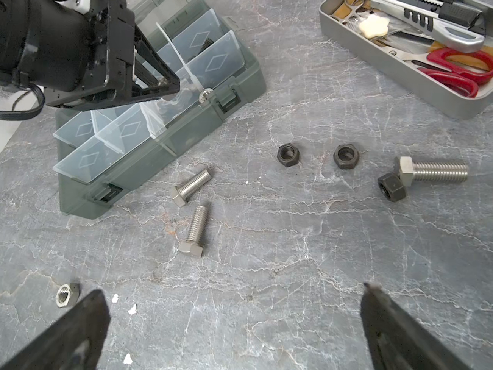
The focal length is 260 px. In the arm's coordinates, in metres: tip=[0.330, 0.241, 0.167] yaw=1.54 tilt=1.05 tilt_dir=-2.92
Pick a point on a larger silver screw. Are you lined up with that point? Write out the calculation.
Larger silver screw: pixel (430, 172)
Going straight down, the gripper lands at: (305, 312)
Offset right in the image ≈ 0.118 m
Offset up in the image ≈ 0.092 m
Image right, in the arm's axes = (cos(yaw), sin(yaw)) = (cos(1.54), sin(1.54)) = (0.031, 1.000)
Image up, in the arm's axes = (-sin(yaw), cos(yaw)) = (-1.000, 0.031)
Move = offset right × image right + offset up × image up = 0.118 × (0.031, 1.000) + 0.092 × (-1.000, 0.031) = (-0.088, 0.121) m
Target = tip + move = (0.330, 0.241) + (-0.088, 0.121) = (0.242, 0.362) m
Length of the move = √((-0.088)² + 0.121²) = 0.150 m
Lined up (within 0.02 m)? 0.150 ≥ 0.02, so no
